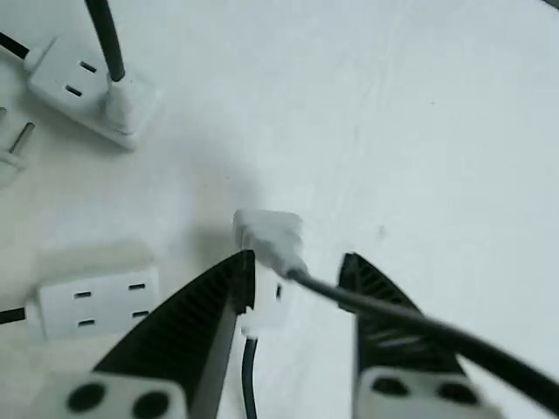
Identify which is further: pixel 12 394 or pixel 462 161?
pixel 462 161

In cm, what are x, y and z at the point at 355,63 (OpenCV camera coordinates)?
(4.3, -7.5, 21.2)

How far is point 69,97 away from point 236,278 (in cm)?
10.6

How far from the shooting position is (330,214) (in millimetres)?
207

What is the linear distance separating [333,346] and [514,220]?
12.9cm

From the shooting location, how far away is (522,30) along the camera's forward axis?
236 mm

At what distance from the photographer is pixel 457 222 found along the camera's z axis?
0.732 ft

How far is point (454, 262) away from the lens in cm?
22.2

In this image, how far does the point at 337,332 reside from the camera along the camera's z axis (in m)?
0.208

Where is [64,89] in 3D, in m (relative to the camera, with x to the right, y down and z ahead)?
(-0.085, -0.047, 0.161)

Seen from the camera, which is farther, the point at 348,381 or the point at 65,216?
the point at 348,381

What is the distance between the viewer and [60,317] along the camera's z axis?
0.162 m

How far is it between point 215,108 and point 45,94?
7.2 centimetres

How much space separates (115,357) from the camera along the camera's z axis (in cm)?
8.4

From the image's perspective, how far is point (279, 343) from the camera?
0.660ft

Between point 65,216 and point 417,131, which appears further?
point 417,131

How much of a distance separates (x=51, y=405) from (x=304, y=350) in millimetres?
151

